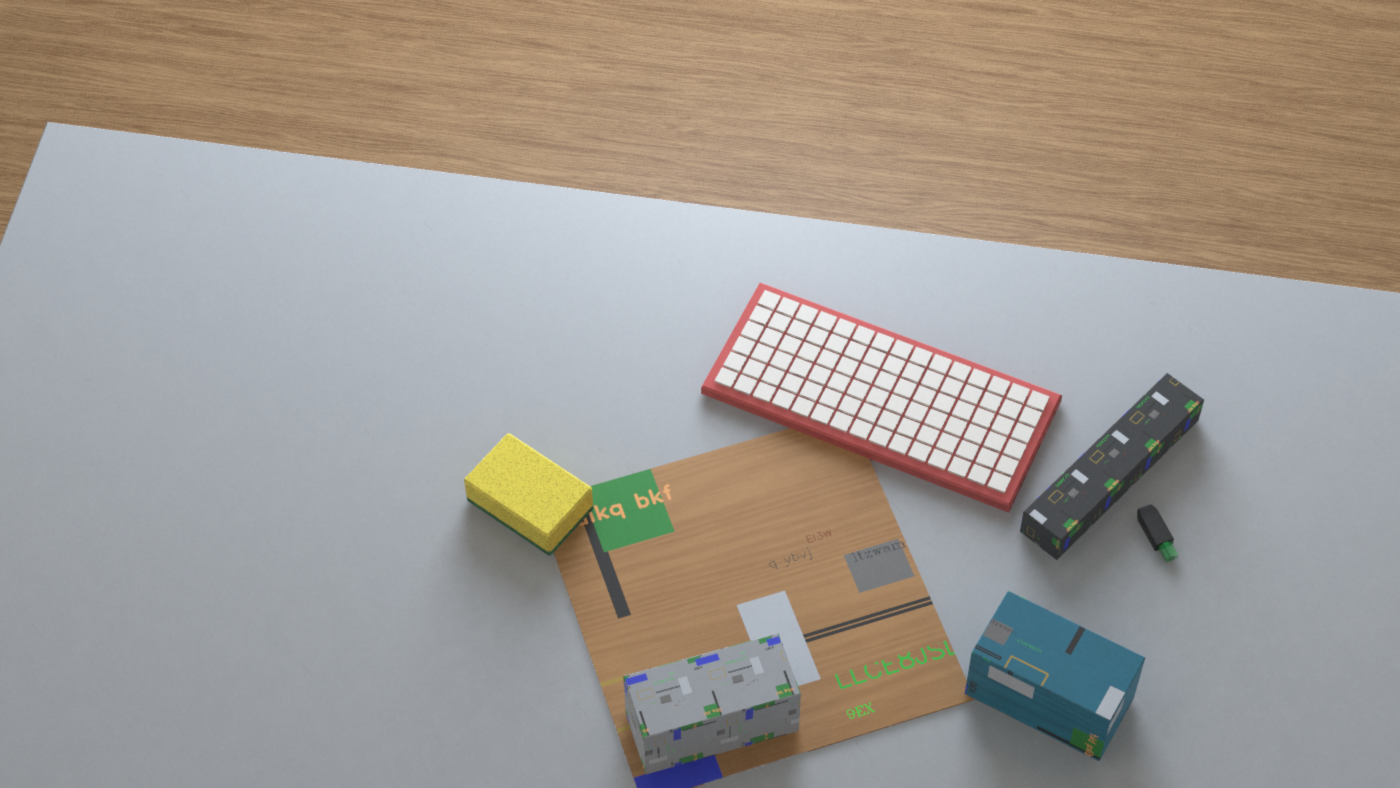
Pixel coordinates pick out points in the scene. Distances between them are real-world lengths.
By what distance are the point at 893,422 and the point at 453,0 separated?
1.650m

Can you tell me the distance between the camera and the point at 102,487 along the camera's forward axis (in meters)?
2.357

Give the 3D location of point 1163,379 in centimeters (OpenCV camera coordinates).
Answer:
(41.6, -1.3, 237.0)

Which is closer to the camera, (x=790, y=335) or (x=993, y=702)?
(x=993, y=702)

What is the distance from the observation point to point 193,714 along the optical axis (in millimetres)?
2233

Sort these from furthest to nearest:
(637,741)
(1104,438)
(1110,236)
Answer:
(1110,236) > (1104,438) > (637,741)

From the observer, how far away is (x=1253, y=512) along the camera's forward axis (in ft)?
7.661

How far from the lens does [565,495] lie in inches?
90.78

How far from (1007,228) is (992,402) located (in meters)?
1.233

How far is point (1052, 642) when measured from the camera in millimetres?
2177

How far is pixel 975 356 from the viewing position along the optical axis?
2.429 metres

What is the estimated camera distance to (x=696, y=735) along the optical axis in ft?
7.102

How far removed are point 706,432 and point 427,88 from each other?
1471 millimetres

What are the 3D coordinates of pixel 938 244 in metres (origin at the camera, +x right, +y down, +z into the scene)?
(0.226, -0.142, 2.500)

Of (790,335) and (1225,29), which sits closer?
(790,335)

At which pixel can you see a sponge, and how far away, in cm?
[529, 494], 230.7 cm

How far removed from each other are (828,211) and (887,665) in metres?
1.431

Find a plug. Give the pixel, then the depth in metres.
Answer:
[1157,532], 2.310 metres

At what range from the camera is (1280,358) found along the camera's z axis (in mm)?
2425
